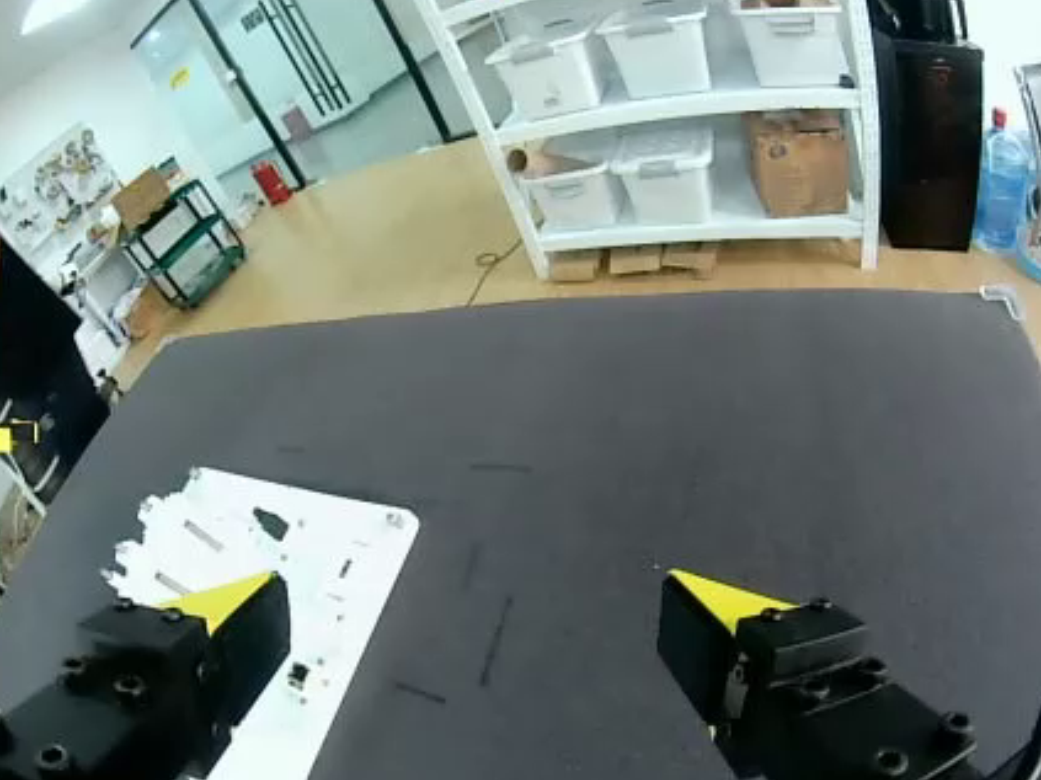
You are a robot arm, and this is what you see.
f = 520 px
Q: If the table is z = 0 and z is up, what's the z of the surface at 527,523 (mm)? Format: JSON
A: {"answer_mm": 0}
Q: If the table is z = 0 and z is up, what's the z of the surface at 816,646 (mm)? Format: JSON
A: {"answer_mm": 194}
